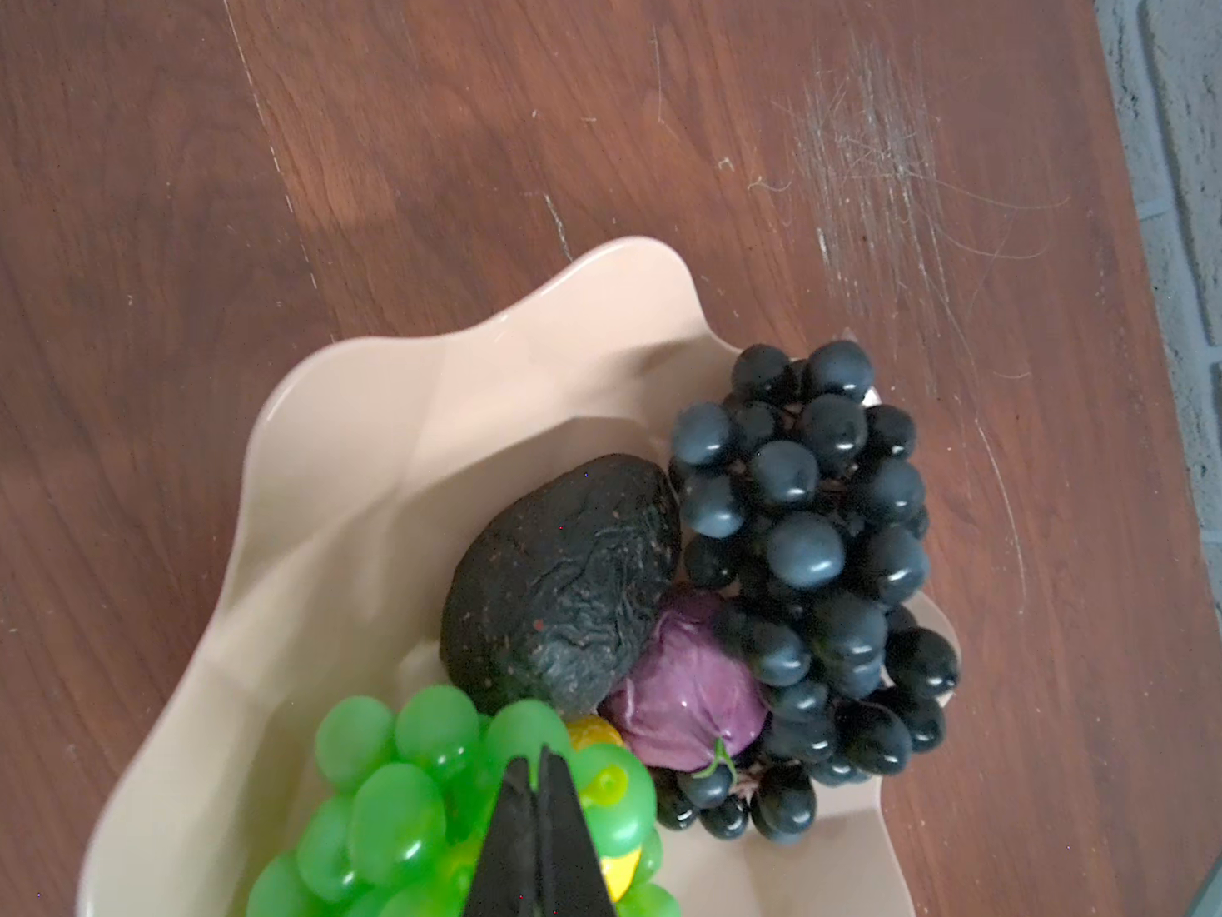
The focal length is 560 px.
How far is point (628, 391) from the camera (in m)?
0.19
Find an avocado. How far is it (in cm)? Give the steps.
Pixel: (561, 579)
Endpoints: (468, 549), (655, 621)
Size in the image = √((655 − 468)² + (621 − 549)²) = 200 px
Real size ≈ 5.9 cm
Depth = focal length × real size ÷ size in the image = 560 × 5.9 ÷ 200 = 16.5 cm
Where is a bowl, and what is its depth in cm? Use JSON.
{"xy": [405, 433], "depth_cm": 15.2}
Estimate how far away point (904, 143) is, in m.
0.31
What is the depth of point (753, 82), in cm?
26.6
